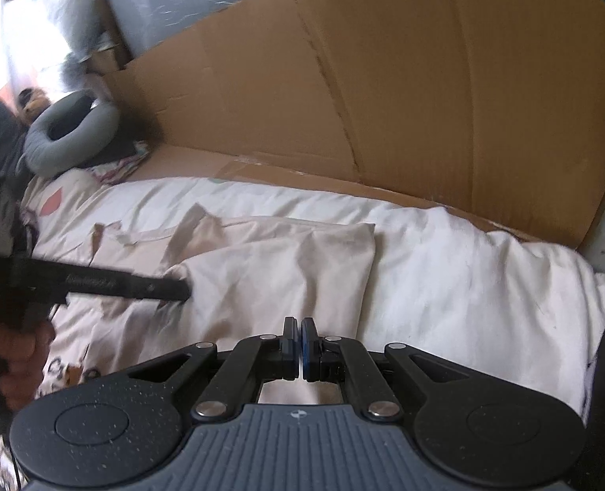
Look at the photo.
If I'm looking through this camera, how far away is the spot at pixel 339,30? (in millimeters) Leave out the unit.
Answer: 172
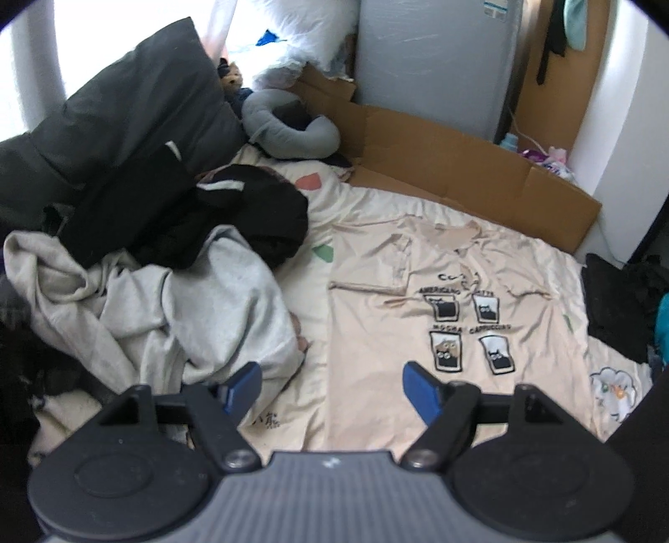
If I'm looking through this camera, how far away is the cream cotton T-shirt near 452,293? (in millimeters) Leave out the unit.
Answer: 595
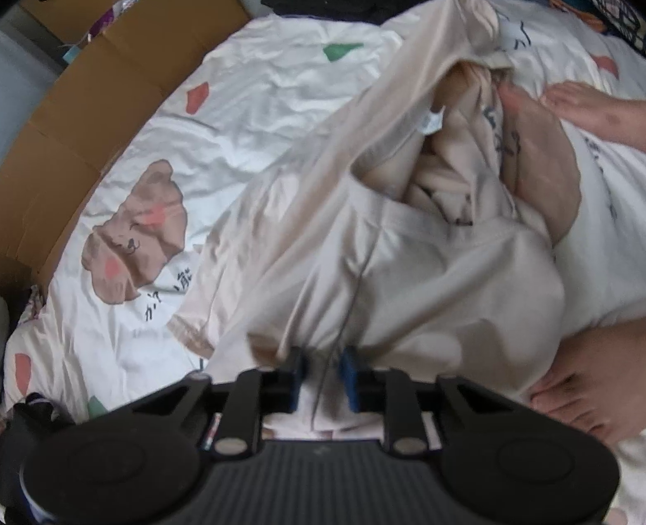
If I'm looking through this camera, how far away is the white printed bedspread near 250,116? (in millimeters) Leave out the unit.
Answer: 348
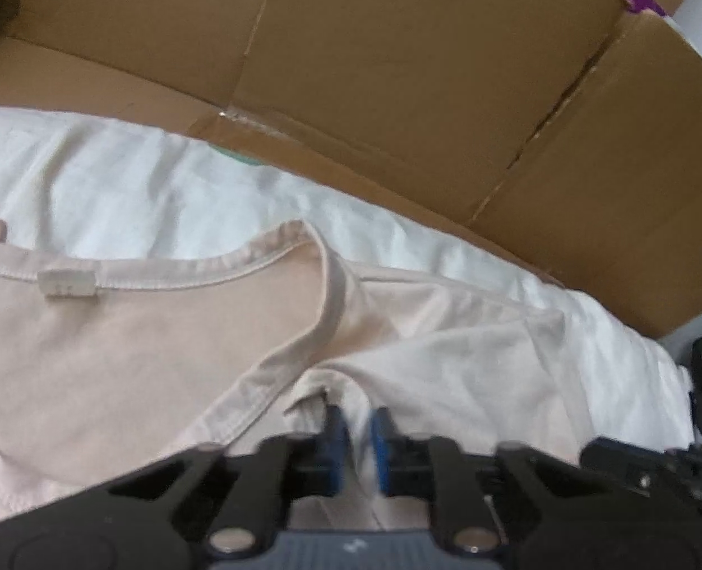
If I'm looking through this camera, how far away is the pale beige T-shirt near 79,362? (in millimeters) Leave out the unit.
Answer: 131
